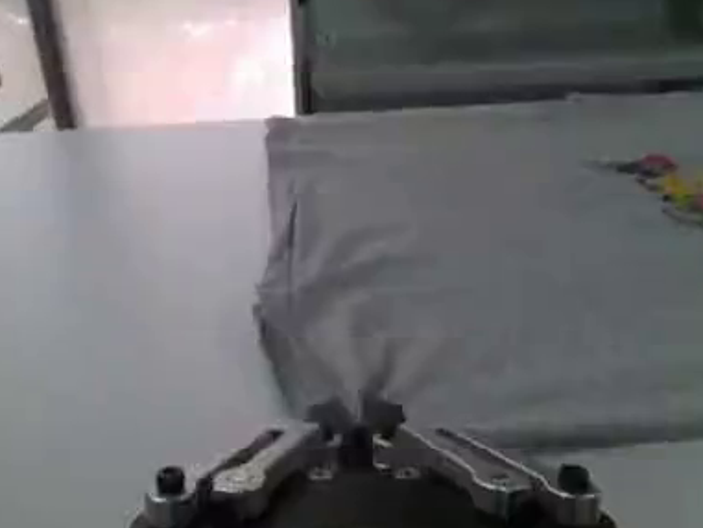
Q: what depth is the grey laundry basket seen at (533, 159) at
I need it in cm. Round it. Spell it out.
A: Not in frame.
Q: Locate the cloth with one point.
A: (554, 287)
